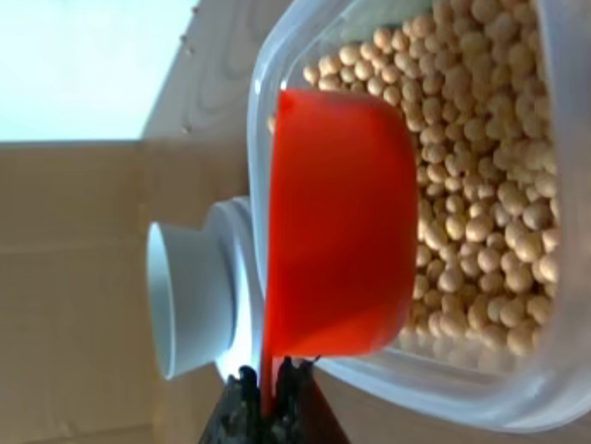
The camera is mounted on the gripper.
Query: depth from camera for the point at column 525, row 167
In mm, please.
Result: 137 mm
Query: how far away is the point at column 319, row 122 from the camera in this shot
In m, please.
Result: 0.103 m
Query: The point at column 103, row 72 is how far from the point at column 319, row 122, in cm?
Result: 75.7 cm
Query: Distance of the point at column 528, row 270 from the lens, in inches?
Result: 5.4 in
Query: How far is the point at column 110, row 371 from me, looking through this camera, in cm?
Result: 112.7 cm
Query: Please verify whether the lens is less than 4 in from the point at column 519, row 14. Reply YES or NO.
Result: NO
